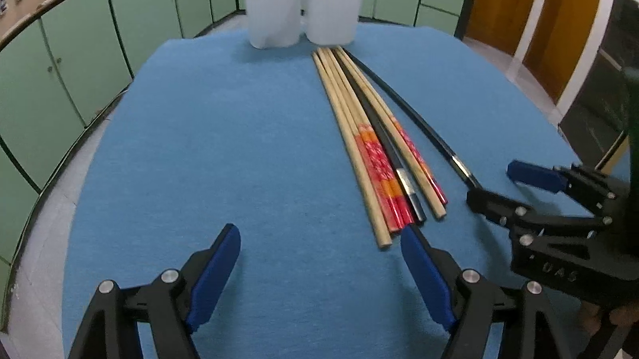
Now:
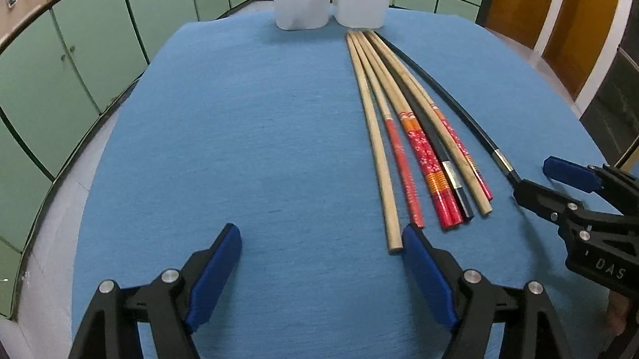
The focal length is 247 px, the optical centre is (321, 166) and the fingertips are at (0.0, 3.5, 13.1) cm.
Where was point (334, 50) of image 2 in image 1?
[303, 68]
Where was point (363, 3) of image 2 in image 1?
[332, 21]
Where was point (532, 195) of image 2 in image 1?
[482, 201]
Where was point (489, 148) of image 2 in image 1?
[446, 155]
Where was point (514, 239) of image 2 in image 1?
[471, 241]
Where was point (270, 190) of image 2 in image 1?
[258, 195]
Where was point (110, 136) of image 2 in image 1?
[99, 147]
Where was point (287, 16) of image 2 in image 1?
[260, 36]
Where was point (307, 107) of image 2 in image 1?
[285, 120]
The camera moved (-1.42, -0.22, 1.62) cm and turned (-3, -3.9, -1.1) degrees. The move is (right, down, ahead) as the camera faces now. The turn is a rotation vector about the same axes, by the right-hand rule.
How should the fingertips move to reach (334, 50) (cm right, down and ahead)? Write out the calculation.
Same point in image 1: (303, 68)
Lens distortion: too large to triangulate
Depth ≈ 23.2 cm
Right of the camera ≈ 1.3 cm
Down from the camera ≈ -11.8 cm
Offset = (right, down, depth) − fingertips = (1.3, -11.8, 23.2) − (0.0, 3.5, 13.1) = (1.3, -15.3, 10.1) cm
Between the fingers? no
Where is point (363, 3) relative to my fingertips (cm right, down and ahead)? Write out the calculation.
Same point in image 1: (332, 21)
Lens distortion: too large to triangulate
Depth ≈ 24.3 cm
Right of the camera ≈ 5.0 cm
Down from the camera ≈ -19.3 cm
Offset = (right, down, depth) − fingertips = (5.0, -19.3, 24.3) − (0.0, 3.5, 13.1) = (5.0, -22.8, 11.2) cm
Between the fingers? no
